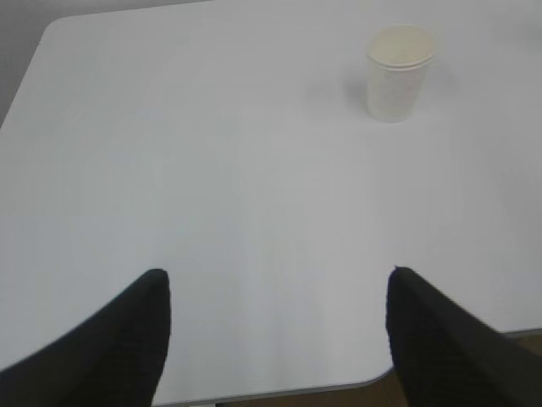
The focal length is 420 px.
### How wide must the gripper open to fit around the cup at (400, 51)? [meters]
0.057 m

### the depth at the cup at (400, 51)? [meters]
0.441 m

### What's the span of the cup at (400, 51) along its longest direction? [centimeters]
10.1 cm

